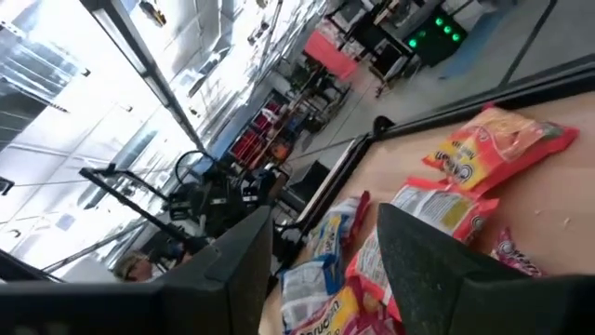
> Range to the spot at (35, 60)? A rough figure will do.
~2.6 m
> Range to the packets located at (502, 140)? A rough figure will do.
~0.3 m
> Range to the spot at (555, 127)? A rough figure will do.
~0.3 m
> Range to the spot at (148, 109)? A rough figure will do.
~4.6 m
> Range to the spot at (538, 63)? A rough figure will do.
~1.8 m
> Range to the spot at (30, 247)? A rough figure will do.
~3.9 m
> How far into the scene is the spot at (152, 163), counting from the camera? A rough figure will do.
~4.6 m
